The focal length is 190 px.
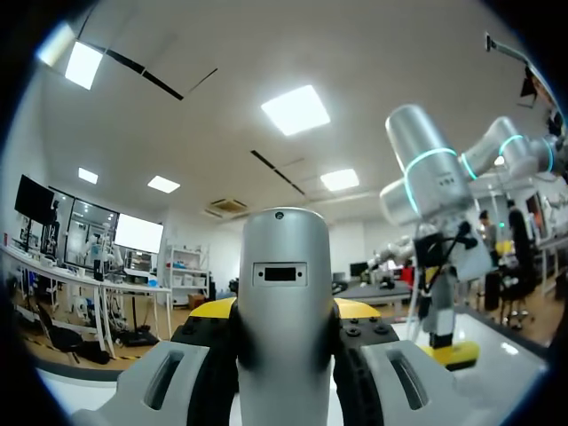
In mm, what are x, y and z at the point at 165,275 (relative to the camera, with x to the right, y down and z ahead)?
(-3013, 1371, 3756)

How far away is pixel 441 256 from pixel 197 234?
5.33m

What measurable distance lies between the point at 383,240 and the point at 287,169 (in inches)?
120.27

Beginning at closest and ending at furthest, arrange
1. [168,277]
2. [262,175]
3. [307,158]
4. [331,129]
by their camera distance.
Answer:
[331,129]
[307,158]
[262,175]
[168,277]

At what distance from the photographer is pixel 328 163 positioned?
291.5 centimetres

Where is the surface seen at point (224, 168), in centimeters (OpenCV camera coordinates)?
(-106.0, -86.2, 294.1)

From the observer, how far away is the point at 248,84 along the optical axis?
1.51 m

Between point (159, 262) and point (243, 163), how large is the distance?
3.38 m

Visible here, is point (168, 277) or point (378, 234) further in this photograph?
point (378, 234)

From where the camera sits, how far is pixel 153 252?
178.5 cm

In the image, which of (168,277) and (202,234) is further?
(202,234)

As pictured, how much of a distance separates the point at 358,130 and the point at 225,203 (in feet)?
10.88

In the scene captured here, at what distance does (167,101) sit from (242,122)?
98.7 centimetres

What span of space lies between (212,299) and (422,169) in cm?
527.7

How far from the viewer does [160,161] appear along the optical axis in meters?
2.50

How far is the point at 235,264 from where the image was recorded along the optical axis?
5437 mm

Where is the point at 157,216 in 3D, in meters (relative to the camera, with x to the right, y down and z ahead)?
(-3.718, -0.102, 4.414)

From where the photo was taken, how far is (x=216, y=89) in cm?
149.9

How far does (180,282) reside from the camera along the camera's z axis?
3748 mm

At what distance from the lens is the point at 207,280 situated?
4.50 m

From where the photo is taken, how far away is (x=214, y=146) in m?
2.41

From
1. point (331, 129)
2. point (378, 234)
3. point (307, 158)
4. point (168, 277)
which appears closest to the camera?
point (331, 129)

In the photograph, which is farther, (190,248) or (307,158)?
(190,248)
